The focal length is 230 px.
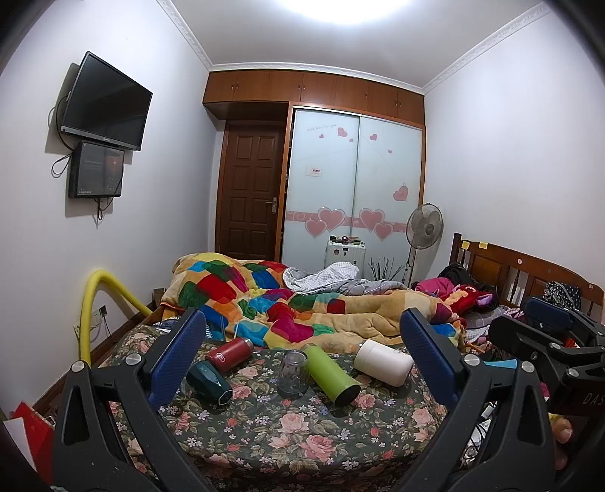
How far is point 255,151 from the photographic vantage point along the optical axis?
288.5 centimetres

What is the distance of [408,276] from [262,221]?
192.6 centimetres

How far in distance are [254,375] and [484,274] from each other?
1576 millimetres

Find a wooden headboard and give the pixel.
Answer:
(529, 273)

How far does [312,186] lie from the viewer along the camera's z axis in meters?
2.375

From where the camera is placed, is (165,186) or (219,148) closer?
(165,186)

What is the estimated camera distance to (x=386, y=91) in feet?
6.997

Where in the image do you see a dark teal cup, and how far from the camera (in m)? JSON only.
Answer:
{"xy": [209, 380], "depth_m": 0.379}

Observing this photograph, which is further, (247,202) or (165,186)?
(247,202)

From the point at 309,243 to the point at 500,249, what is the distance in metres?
1.824

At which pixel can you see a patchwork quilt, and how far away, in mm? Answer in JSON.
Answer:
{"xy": [303, 303], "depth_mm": 1055}

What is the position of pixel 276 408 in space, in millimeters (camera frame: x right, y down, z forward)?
(-55, 340, 391)

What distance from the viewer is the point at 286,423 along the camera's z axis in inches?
13.93

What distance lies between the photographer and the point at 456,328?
0.835m

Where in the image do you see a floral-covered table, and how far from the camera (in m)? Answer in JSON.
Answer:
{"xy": [287, 428], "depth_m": 0.342}

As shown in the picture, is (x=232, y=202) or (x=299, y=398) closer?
(x=299, y=398)

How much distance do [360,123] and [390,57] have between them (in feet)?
2.759

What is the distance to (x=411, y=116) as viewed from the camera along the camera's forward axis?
2194 millimetres

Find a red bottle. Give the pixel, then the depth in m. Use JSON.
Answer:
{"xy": [230, 349], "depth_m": 0.497}

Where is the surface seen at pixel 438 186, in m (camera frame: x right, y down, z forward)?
(1.383, -0.587, 2.025)

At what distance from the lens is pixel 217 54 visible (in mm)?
1765

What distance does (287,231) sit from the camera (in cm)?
245.2

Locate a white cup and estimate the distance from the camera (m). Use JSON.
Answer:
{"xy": [383, 362], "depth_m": 0.462}
